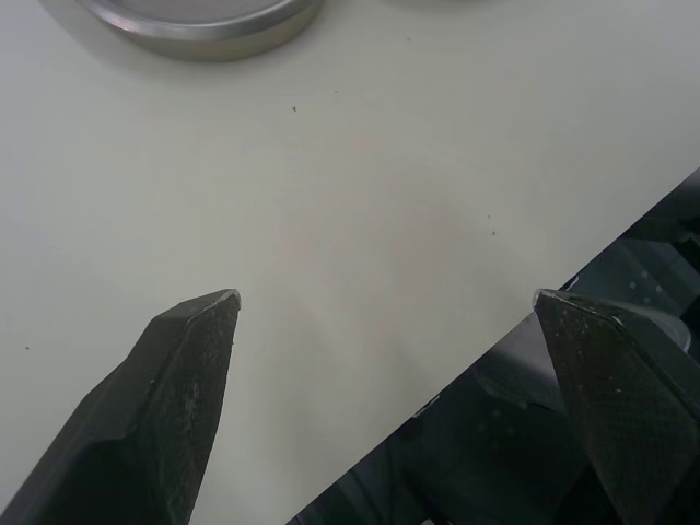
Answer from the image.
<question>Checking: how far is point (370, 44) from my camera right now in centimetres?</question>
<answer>19.4 centimeters.</answer>
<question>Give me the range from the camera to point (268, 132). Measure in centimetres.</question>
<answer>18.4 centimeters.</answer>
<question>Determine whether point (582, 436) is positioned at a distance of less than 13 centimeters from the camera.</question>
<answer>Yes.</answer>
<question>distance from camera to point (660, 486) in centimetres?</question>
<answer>6.1 centimeters.</answer>
